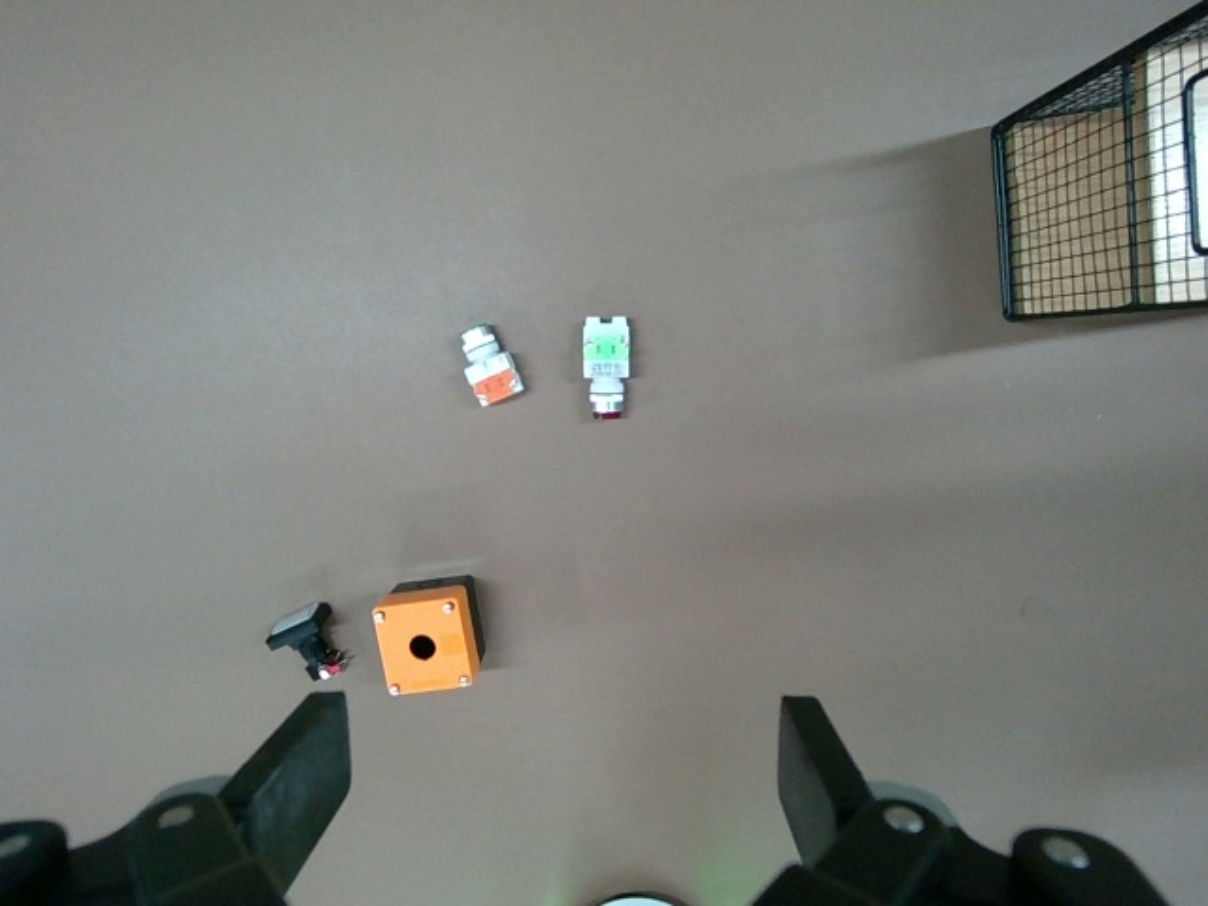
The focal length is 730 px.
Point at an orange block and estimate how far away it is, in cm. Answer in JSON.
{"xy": [429, 631], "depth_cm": 59.2}
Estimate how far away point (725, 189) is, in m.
0.594
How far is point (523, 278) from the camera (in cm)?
60.7
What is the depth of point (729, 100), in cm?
58.3
